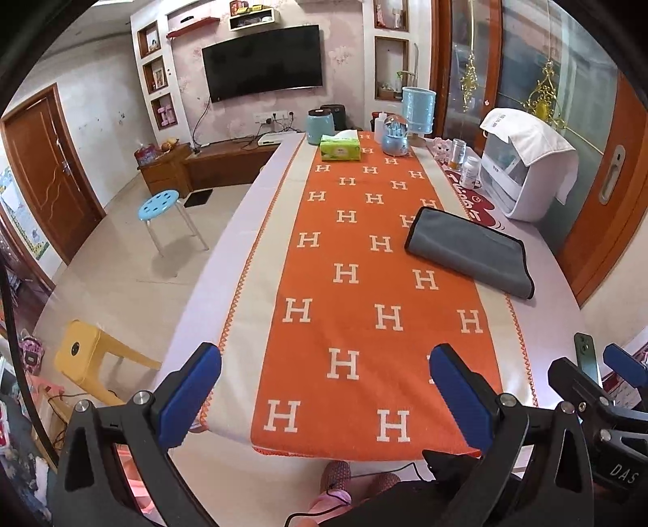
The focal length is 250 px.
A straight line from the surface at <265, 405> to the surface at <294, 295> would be nineteen centimetres long.
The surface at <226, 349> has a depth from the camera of thirty-six centimetres.
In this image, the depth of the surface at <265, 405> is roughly thirty centimetres.
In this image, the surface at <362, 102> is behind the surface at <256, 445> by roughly one hundred fifty-nine centimetres.
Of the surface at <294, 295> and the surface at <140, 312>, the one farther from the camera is the surface at <140, 312>.
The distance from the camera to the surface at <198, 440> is eighty-five centimetres.
